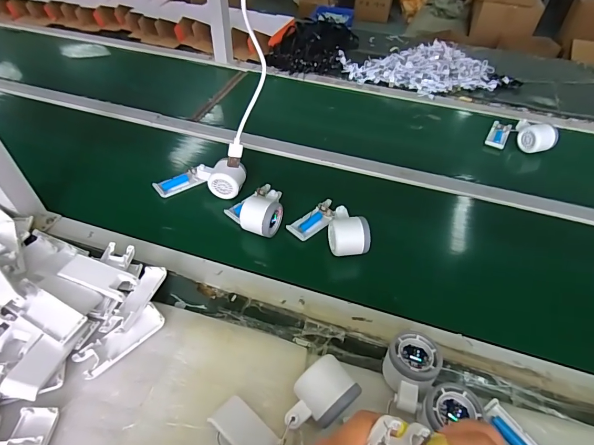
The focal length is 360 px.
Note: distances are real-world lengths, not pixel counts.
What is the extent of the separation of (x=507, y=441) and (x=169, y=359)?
0.383 m

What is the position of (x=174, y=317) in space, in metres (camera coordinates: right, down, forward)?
(-0.161, 0.125, 0.478)

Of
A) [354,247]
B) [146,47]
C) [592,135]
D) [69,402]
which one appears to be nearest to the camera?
[69,402]

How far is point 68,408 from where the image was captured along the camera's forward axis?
40.1 centimetres

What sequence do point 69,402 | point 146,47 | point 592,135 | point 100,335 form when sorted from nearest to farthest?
1. point 69,402
2. point 100,335
3. point 592,135
4. point 146,47

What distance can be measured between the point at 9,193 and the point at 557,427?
781 mm

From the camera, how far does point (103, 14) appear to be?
121.0 centimetres

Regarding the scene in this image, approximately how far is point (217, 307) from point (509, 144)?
28.85 inches

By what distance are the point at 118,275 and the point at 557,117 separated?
1031 millimetres

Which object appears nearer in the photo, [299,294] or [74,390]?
[74,390]

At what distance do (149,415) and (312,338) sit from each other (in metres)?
0.206

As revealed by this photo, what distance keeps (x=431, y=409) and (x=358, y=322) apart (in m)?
0.144

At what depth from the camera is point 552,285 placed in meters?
0.580

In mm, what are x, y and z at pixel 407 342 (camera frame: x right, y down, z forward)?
(130, 141, 426)

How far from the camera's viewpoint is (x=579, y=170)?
897 mm

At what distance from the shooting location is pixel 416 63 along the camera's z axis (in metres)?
0.967

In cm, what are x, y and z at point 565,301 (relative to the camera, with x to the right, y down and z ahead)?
(41.4, 12.2, 56.0)

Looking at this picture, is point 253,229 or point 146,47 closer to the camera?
point 253,229

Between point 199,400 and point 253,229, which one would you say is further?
point 253,229

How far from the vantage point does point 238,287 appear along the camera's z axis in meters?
0.527

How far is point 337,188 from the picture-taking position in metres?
0.721

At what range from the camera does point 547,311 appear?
575 mm

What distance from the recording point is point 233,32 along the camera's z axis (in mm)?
1094
